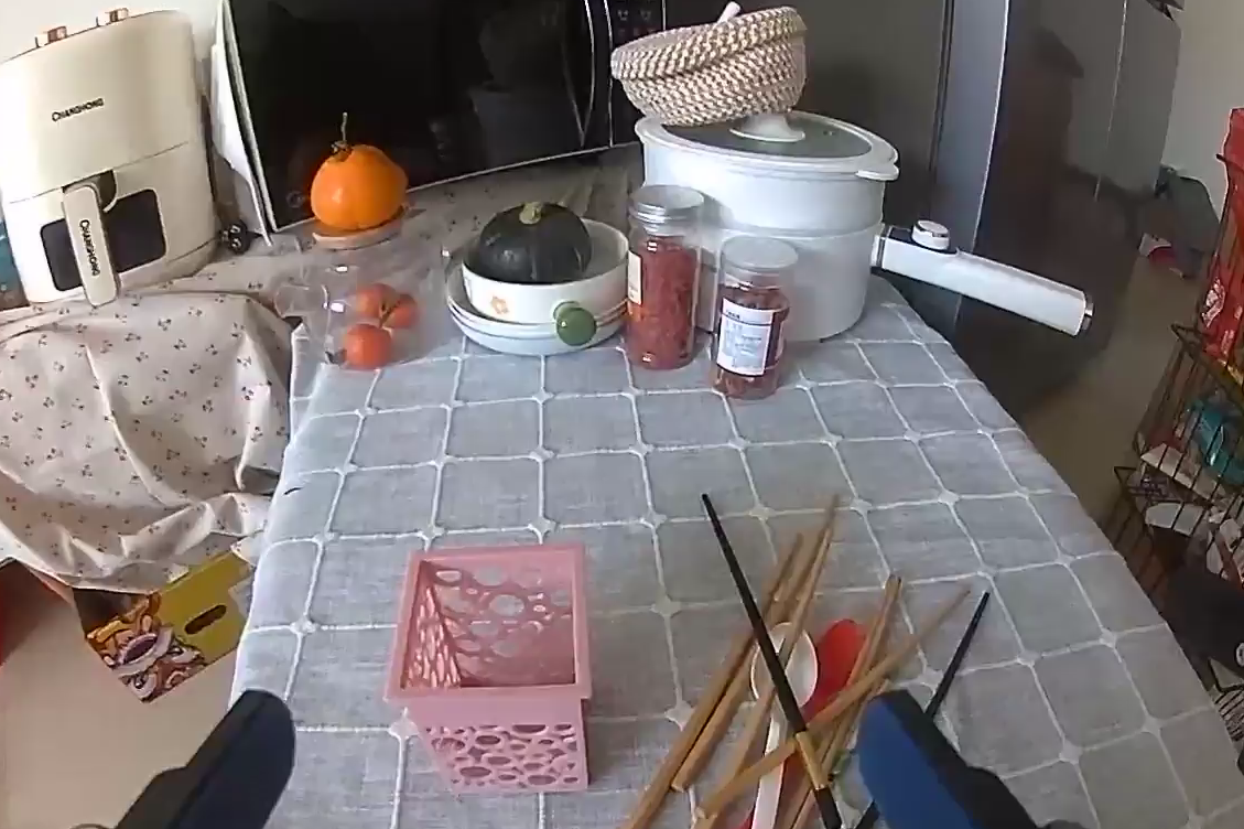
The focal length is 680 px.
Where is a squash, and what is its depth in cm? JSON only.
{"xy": [538, 244], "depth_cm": 53.3}
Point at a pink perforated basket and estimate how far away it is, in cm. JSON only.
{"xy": [489, 661], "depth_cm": 33.3}
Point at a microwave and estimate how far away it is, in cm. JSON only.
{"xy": [452, 54], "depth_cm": 52.6}
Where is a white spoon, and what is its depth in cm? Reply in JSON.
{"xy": [801, 671], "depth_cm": 33.5}
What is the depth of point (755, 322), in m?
0.470
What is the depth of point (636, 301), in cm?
52.0
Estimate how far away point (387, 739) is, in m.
0.326
